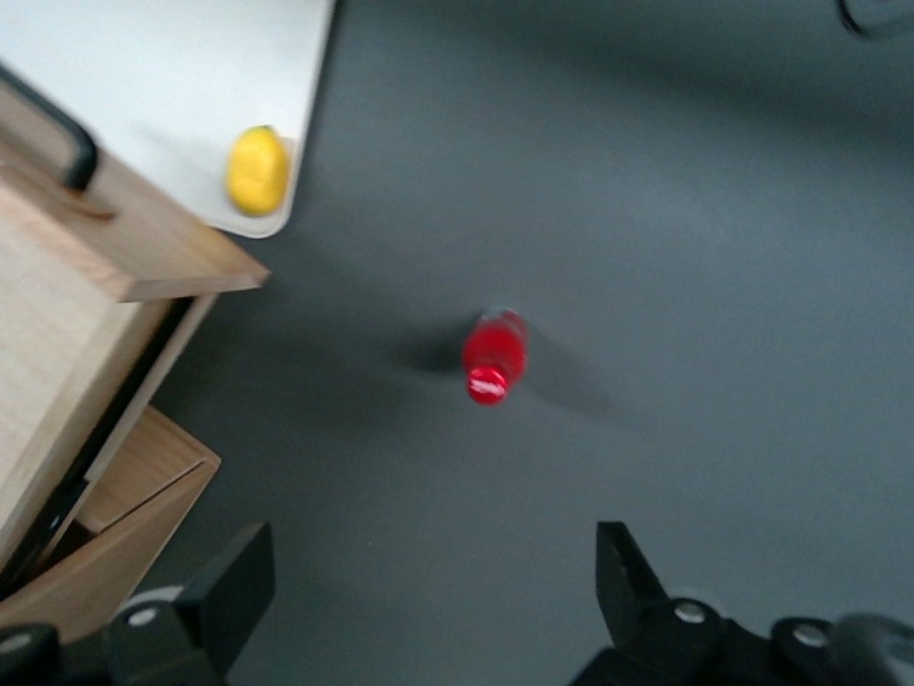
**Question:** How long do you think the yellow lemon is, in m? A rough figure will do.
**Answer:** 0.08m.

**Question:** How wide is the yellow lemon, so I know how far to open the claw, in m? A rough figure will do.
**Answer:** 0.05m.

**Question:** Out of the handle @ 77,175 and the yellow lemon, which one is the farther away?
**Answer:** The yellow lemon.

